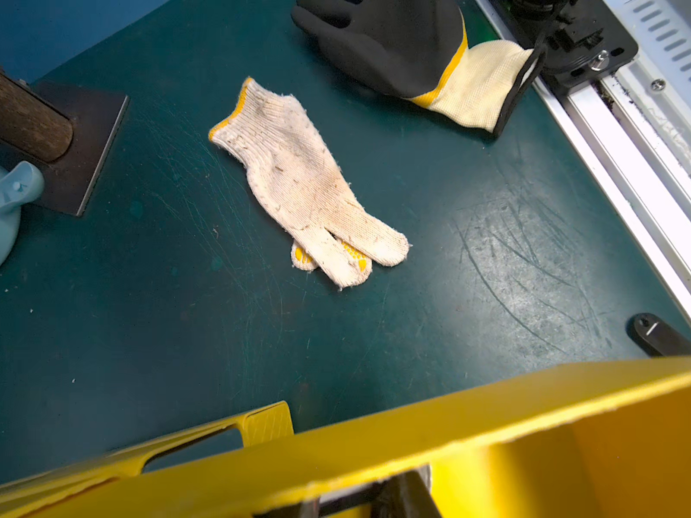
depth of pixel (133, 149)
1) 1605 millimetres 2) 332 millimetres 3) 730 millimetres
2
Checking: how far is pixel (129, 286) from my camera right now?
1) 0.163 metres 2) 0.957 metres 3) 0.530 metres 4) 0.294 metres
4
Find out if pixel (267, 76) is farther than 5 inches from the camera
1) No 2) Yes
2
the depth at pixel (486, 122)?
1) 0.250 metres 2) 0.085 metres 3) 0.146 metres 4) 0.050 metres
1
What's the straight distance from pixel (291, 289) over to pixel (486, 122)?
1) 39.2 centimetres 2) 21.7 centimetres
2
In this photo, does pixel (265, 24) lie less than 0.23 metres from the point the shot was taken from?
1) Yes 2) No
2
